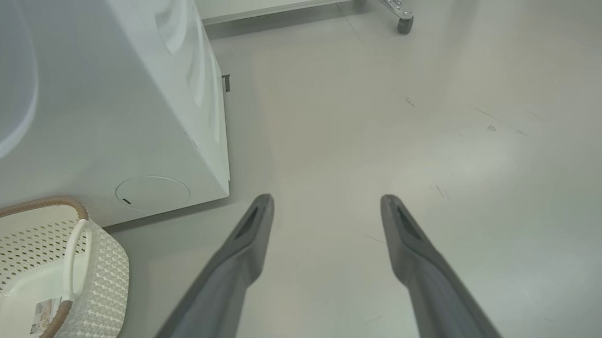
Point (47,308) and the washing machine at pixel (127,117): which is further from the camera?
point (47,308)
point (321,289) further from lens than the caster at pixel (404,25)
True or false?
false
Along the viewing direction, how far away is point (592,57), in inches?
29.4in
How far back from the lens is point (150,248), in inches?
19.9in
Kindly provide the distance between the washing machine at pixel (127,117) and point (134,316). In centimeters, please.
32.0cm
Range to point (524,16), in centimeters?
92.7cm
